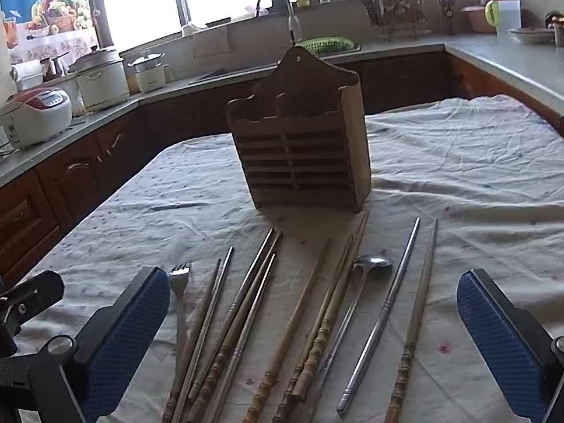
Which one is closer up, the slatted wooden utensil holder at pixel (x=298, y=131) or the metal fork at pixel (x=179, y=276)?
the metal fork
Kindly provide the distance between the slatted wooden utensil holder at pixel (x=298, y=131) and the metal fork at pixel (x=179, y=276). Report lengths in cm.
around 18.5 cm
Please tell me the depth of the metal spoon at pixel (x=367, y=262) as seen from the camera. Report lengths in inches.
around 11.1 in
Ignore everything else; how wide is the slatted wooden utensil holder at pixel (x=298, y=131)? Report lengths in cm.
around 14.6 cm
